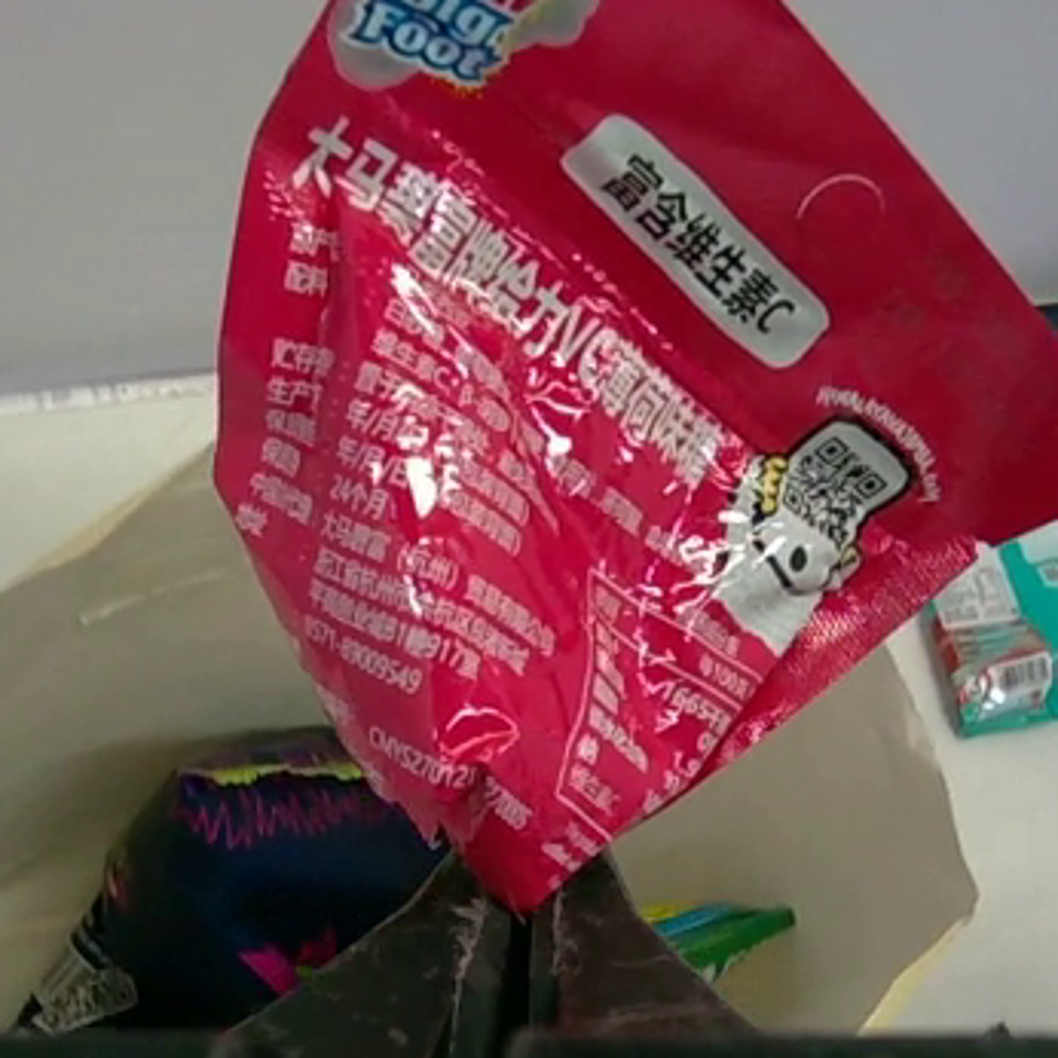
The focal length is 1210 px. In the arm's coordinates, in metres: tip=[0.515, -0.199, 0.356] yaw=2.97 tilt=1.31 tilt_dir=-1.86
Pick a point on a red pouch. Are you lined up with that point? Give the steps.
Red pouch: pixel (637, 389)
Where the gripper would land, going straight down: (539, 843)
Offset right in the image ≈ -0.013 m (measured parallel to the ground, though from here the point appears right of the landing spot)
Offset up in the image ≈ 0.024 m
Image right, in the arm's axes = (cos(yaw), sin(yaw)) = (cos(2.97), sin(2.97)) = (-0.985, 0.171)
Image up, in the arm's axes = (-sin(yaw), cos(yaw)) = (-0.171, -0.985)
Move = offset right × image right + offset up × image up = -0.013 × (-0.985, 0.171) + 0.024 × (-0.171, -0.985) = (0.009, -0.026) m
Goal = tip + move = (0.515, -0.199) + (0.009, -0.026) = (0.524, -0.225) m
Distance to move = √(0.009² + (-0.026)²) = 0.028 m
Lined up (within 0.02 m)? 0.028 ≥ 0.02, so no
